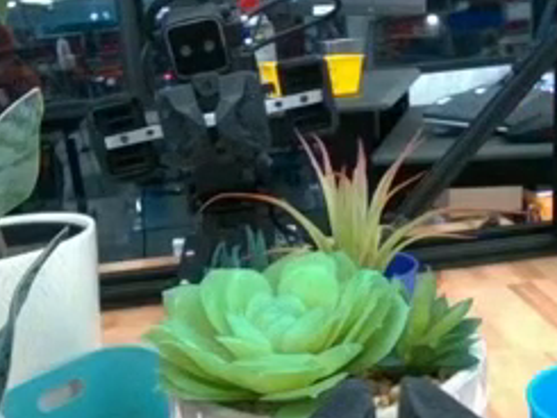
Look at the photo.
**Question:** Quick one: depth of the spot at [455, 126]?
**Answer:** It's about 119.6 centimetres away.

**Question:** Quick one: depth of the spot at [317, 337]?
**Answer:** It's about 26.2 centimetres away.

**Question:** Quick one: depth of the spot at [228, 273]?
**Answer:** It's about 30.4 centimetres away.

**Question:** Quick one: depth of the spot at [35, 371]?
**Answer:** It's about 49.1 centimetres away.

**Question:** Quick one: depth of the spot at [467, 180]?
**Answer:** It's about 108.3 centimetres away.

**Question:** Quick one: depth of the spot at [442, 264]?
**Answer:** It's about 78.3 centimetres away.

